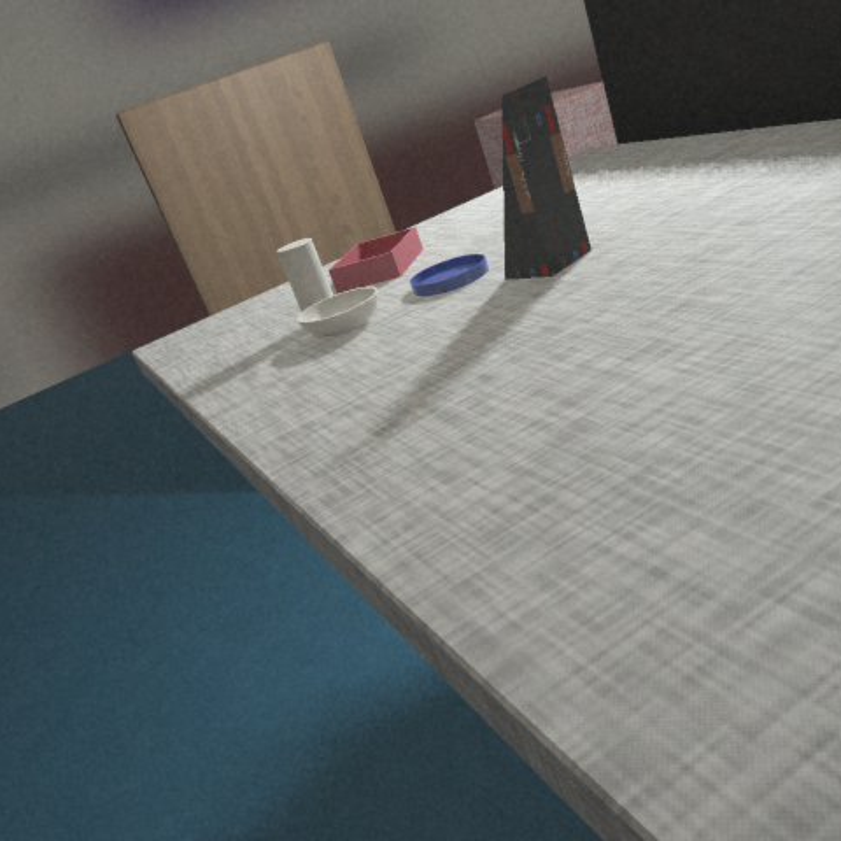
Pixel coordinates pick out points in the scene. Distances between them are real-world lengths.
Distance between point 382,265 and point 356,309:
17.0 centimeters
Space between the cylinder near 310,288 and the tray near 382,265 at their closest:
7.7 centimeters
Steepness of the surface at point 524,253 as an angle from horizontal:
90°
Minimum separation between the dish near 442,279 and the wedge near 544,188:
3.9 centimeters
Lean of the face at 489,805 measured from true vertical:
90°
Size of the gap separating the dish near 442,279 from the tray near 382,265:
6.2 centimeters
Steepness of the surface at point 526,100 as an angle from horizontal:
90°
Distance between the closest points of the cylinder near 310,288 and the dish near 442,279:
7.7 centimeters
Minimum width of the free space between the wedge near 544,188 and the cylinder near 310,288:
17.8 centimeters
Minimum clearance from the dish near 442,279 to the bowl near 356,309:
3.7 centimeters
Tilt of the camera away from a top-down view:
68°
